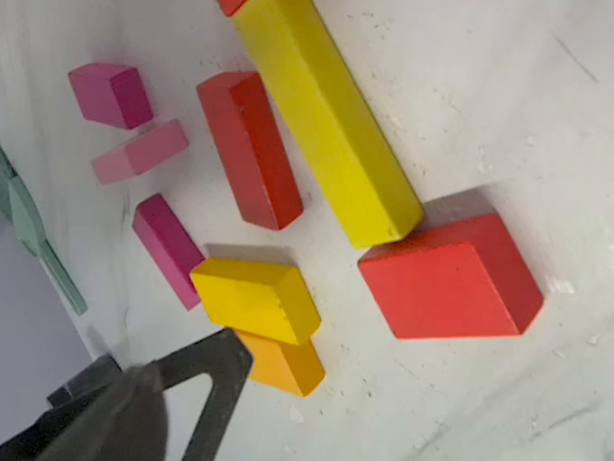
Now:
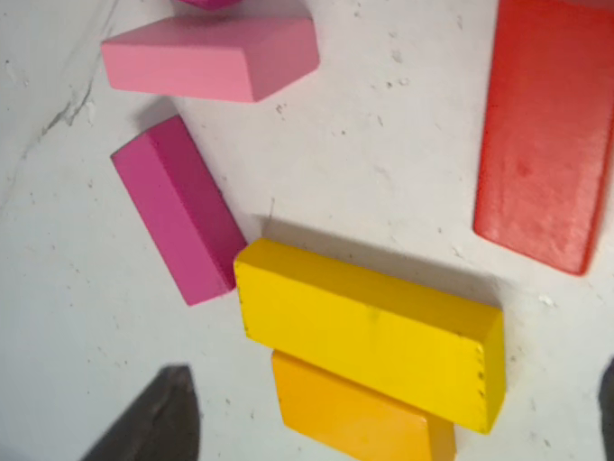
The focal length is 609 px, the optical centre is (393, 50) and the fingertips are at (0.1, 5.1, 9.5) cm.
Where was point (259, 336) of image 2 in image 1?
[215, 320]
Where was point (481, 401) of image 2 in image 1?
[288, 323]
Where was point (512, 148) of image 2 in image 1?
[234, 168]
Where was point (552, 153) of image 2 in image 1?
[243, 166]
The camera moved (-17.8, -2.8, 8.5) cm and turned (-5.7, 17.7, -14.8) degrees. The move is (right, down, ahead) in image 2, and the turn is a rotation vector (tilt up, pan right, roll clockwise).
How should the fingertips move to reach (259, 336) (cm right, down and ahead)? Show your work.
Same point in image 1: (215, 320)
Lens distortion: small
With the camera's turn undone = (215, 320) rotated by (5.7, -17.7, 14.8) degrees = (-73, 203)
Parallax in x = -73 - 259 = -332 px
Pixels from centre = -73 - 393 = -466 px
Depth = (focal length * move right - pixels from centre * move ahead) / parallax = (609 * (-17.8) - (-466) * 8.5) / (-332) = (-10840.2 - (-3961)) / (-332) = -6879.2 / (-332) = 20.7 cm
Right of the camera ~ -4.6 cm
Down from the camera ~ 9.1 cm
From the fingertips = (right, down, depth) - fingertips = (-4.6, 9.1, 20.7) - (0.1, 5.1, 9.5) = (-4.7, 4.0, 11.2) cm
Is that point where the fingertips would close? no
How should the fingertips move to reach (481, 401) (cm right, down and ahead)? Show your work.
Same point in image 1: (288, 323)
Lens distortion: small
With the camera's turn undone = (288, 323) rotated by (5.7, -17.7, 14.8) degrees = (19, 219)
Parallax in x = 19 - 481 = -462 px
Pixels from centre = 19 - 393 = -374 px
Depth = (focal length * move right - pixels from centre * move ahead) / parallax = (609 * (-17.8) - (-374) * 8.5) / (-462) = (-10840.2 - (-3179)) / (-462) = -7661.2 / (-462) = 16.6 cm
Right of the camera ~ 2.4 cm
Down from the camera ~ 9.0 cm
From the fingertips = (right, down, depth) - fingertips = (2.4, 9.0, 16.6) - (0.1, 5.1, 9.5) = (2.3, 3.9, 7.1) cm
Is that point where the fingertips would close? no
